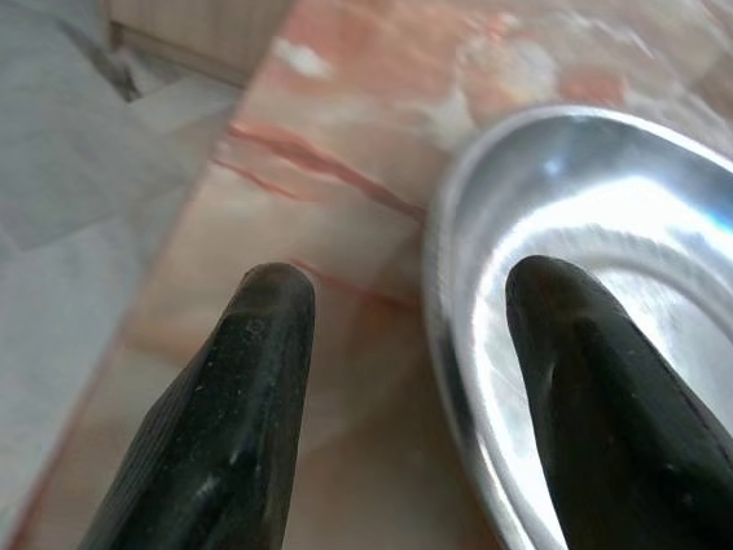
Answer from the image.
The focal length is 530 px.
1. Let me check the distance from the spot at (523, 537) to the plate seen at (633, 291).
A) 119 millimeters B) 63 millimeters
A
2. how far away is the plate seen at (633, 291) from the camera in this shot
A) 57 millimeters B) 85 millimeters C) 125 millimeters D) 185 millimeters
D
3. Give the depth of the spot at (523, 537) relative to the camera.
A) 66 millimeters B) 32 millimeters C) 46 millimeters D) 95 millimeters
D
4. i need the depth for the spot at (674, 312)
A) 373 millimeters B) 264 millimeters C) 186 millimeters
C
